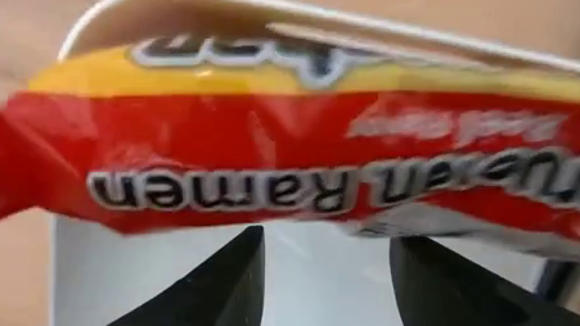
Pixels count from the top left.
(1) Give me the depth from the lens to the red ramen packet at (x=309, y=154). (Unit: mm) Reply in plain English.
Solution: Along the camera's viewing axis, the red ramen packet at (x=309, y=154) is 59 millimeters out.
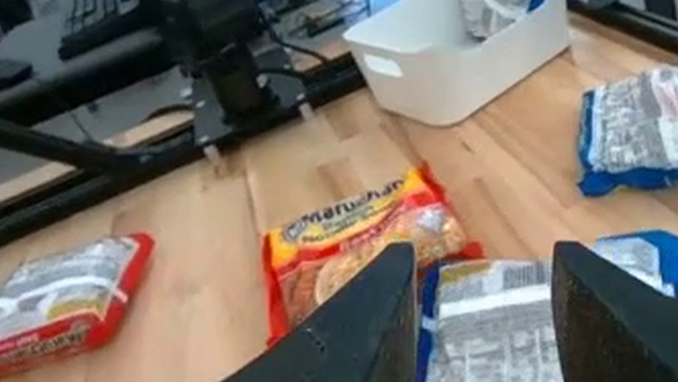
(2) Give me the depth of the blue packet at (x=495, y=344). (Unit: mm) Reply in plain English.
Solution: Along the camera's viewing axis, the blue packet at (x=495, y=344) is 320 millimeters out.
